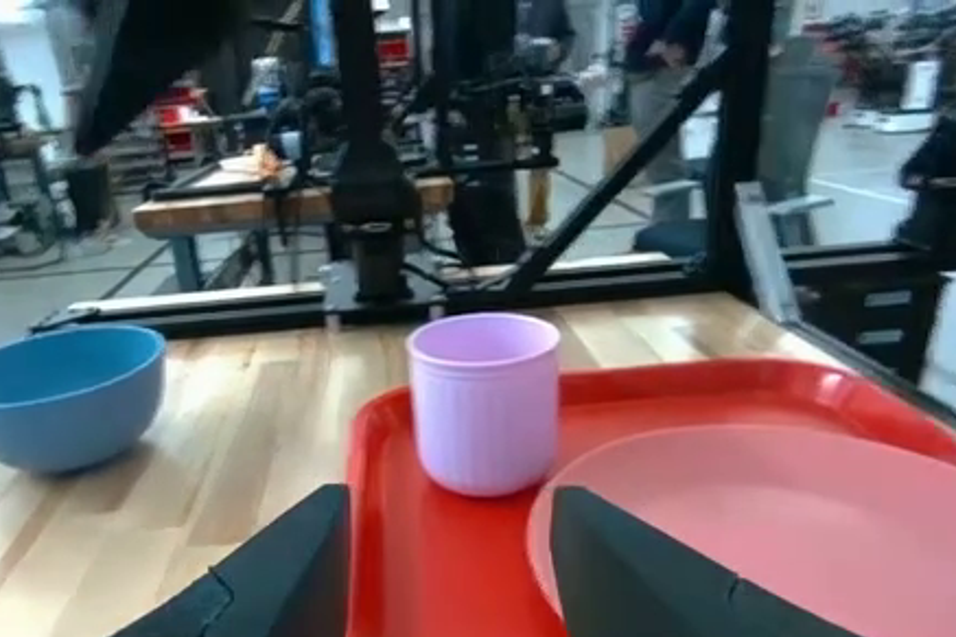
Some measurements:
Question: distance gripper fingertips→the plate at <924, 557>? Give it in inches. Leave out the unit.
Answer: 13.4

